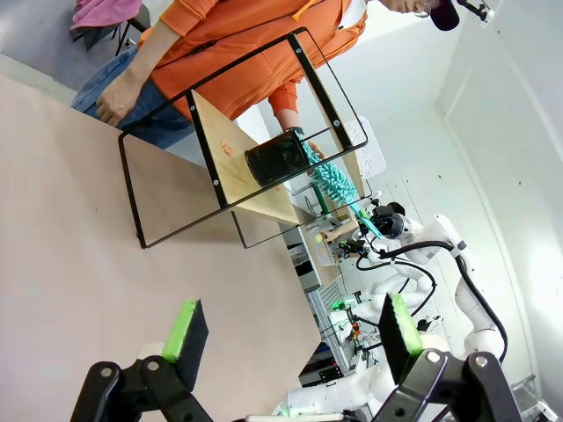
How far away from the viewer does the shelf seen at x=237, y=168 sit? In meters, please. Number only.
0.51

What's the range from the camera to the spot at pixel x=44, y=118? In meters, please. Number only.
0.33

please estimate depth for the spot at pixel x=431, y=200
In meters, please. Number only.
3.60

Of the spot at pixel x=75, y=236 and the spot at pixel x=522, y=194, which one is farther from the camera?
spot at pixel x=522, y=194

Work out how far the spot at pixel x=275, y=11 is from the camera's viewpoint. In meters, please. Number only.
0.56

farther from camera: the spot at pixel x=497, y=287 than the spot at pixel x=422, y=41?
yes

